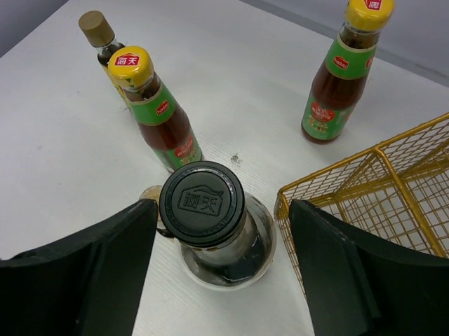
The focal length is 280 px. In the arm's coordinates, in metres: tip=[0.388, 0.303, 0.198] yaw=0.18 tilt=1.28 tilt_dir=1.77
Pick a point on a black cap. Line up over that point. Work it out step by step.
Black cap: pixel (201, 202)
Where the gripper would land: (222, 205)
Error right in the image ≈ -0.002 m
Error up in the image ≈ -0.013 m
Image right, in the arm's axes = (cos(yaw), sin(yaw)) = (cos(0.18), sin(0.18)) = (0.984, 0.179)
Image up, in the arm's axes = (-sin(yaw), cos(yaw)) = (-0.179, 0.984)
Move = error right × image right + error up × image up = -0.002 × (0.984, 0.179) + (-0.013) × (-0.179, 0.984) = (0.000, -0.013) m
New position = tip + move = (0.388, 0.303) + (0.000, -0.013) = (0.388, 0.290) m
Length of the move = √(0.000² + (-0.013)²) = 0.013 m
Already lined up (within 0.02 m)? 0.013 < 0.02, so yes
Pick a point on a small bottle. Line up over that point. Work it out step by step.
Small bottle: pixel (164, 124)
Where the gripper would land: (222, 205)
Error right in the image ≈ -0.062 m
Error up in the image ≈ 0.102 m
Image right, in the arm's axes = (cos(yaw), sin(yaw)) = (cos(0.18), sin(0.18)) = (0.984, 0.179)
Image up, in the arm's axes = (-sin(yaw), cos(yaw)) = (-0.179, 0.984)
Move = error right × image right + error up × image up = -0.062 × (0.984, 0.179) + 0.102 × (-0.179, 0.984) = (-0.079, 0.089) m
New position = tip + move = (0.388, 0.303) + (-0.079, 0.089) = (0.309, 0.392) m
Length of the move = √((-0.079)² + 0.089²) = 0.119 m
Already lined up (within 0.02 m)? 0.119 ≥ 0.02, so no
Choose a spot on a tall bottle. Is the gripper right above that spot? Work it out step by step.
Tall bottle: pixel (339, 82)
Where the gripper would land: (222, 205)
Error right in the image ≈ 0.103 m
Error up in the image ≈ 0.138 m
Image right, in the arm's axes = (cos(yaw), sin(yaw)) = (cos(0.18), sin(0.18)) = (0.984, 0.179)
Image up, in the arm's axes = (-sin(yaw), cos(yaw)) = (-0.179, 0.984)
Move = error right × image right + error up × image up = 0.103 × (0.984, 0.179) + 0.138 × (-0.179, 0.984) = (0.077, 0.154) m
New position = tip + move = (0.388, 0.303) + (0.077, 0.154) = (0.465, 0.457) m
Length of the move = √(0.077² + 0.154²) = 0.172 m
Lined up (within 0.02 m)? 0.172 ≥ 0.02, so no
